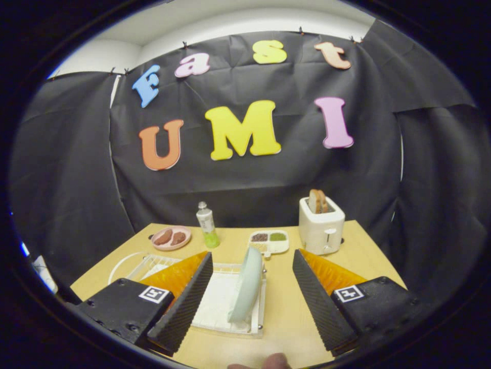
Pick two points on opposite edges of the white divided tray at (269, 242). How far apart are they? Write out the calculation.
Real size ≈ 14.6 cm
Opposite edges: (251, 245), (289, 242)
Apparent size = √((289 - 251)² + (245 - 242)²) = 38 px
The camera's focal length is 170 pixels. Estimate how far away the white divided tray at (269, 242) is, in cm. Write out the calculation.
Distance from the camera = focal length · real size / apparent size = 170 · 14.6 / 38 = 65.3 cm
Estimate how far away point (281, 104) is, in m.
0.658
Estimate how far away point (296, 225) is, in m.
0.811
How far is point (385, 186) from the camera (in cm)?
70.6
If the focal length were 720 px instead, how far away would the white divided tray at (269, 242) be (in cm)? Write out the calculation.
Distance from the camera = focal length · real size / apparent size = 720 · 14.6 / 38 = 276.6 cm
